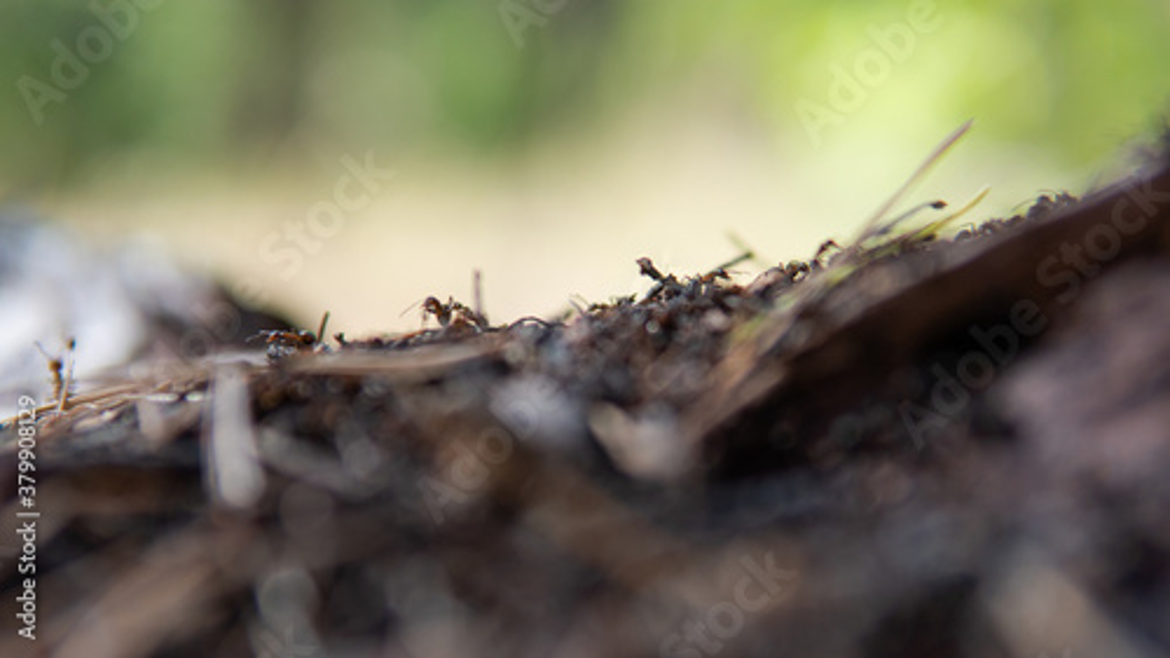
the small stick near (x=911, y=181) z-depth (metres) = 0.180
